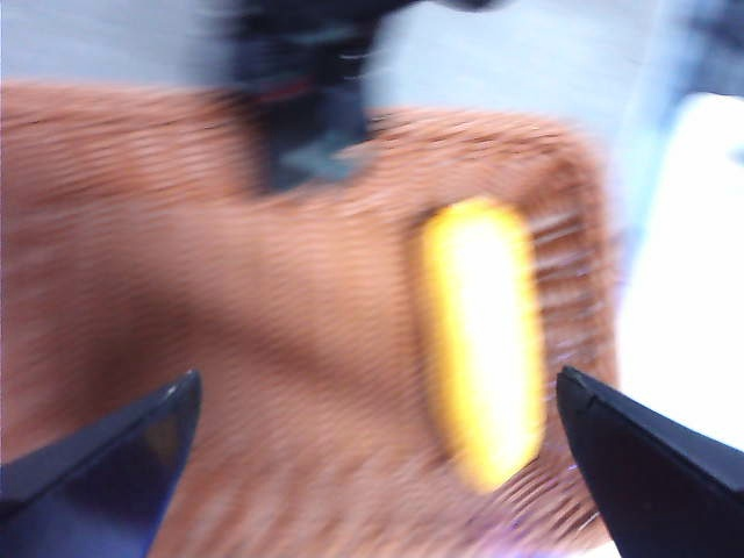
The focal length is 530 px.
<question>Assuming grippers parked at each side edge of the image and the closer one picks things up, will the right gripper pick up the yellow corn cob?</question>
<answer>yes</answer>
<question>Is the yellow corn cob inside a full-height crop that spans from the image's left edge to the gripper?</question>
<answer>no</answer>
